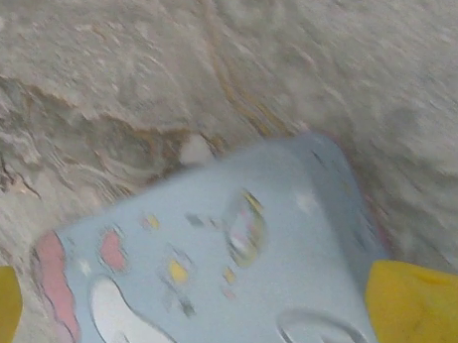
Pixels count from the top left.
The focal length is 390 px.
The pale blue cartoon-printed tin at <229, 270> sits 3.0 centimeters from the gripper's fingertips.
